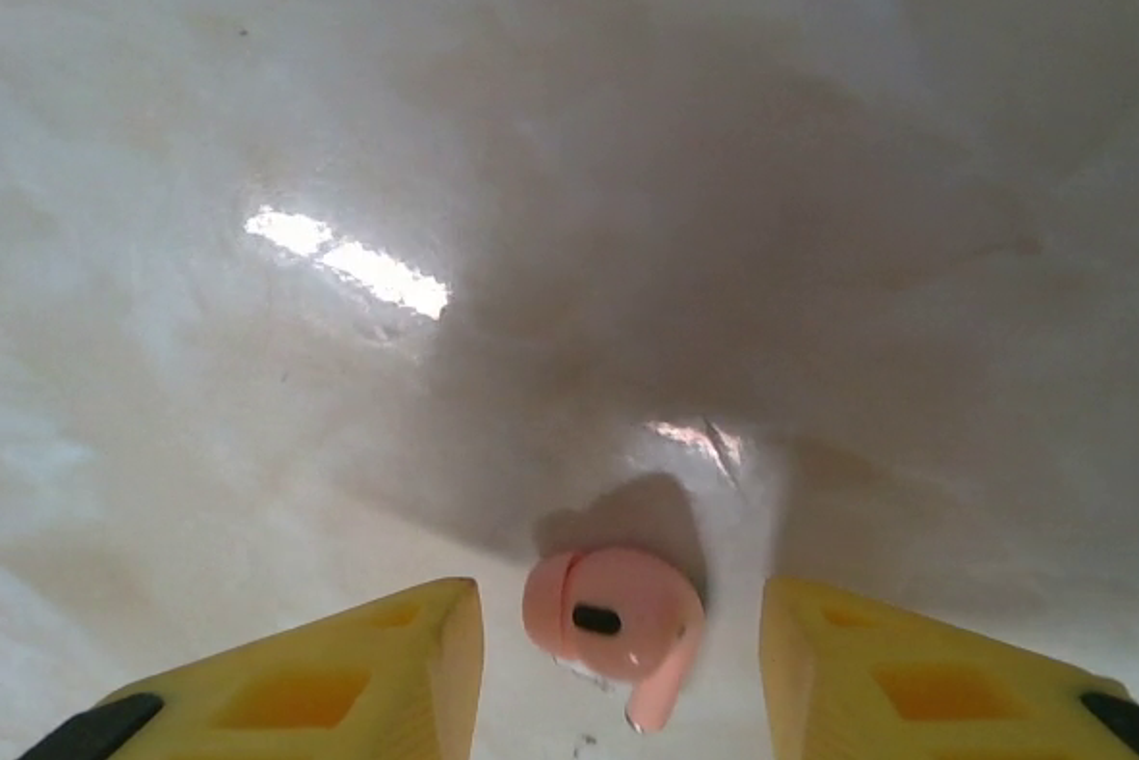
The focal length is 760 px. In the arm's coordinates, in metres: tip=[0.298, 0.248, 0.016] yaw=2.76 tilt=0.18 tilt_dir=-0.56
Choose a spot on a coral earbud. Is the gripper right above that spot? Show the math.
Coral earbud: pixel (619, 610)
Spot straight below the gripper: (622, 615)
Gap right in the image ≈ 0.001 m
Gap up in the image ≈ 0.005 m
Image right, in the arm's axes = (cos(yaw), sin(yaw)) = (cos(2.76), sin(2.76)) = (-0.928, 0.372)
Image up, in the arm's axes = (-sin(yaw), cos(yaw)) = (-0.372, -0.928)
Move = gap right × image right + gap up × image up = 0.001 × (-0.928, 0.372) + 0.005 × (-0.372, -0.928) = (-0.003, -0.004) m
Target = tip + move = (0.298, 0.248) + (-0.003, -0.004) = (0.295, 0.244) m
Distance to move = √((-0.003)² + (-0.004)²) = 0.005 m
Lined up (within 0.02 m)? 0.005 < 0.02, so yes
